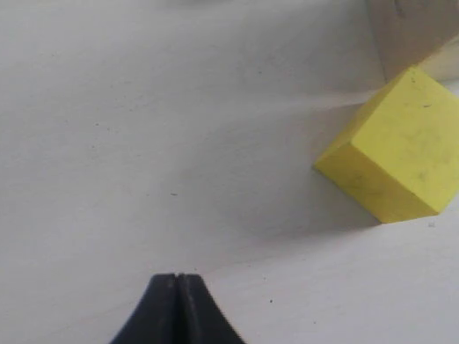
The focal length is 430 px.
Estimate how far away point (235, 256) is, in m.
0.283
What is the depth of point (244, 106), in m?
0.302
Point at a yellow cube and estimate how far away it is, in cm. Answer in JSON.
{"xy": [395, 157], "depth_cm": 23.4}
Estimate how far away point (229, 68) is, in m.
0.306
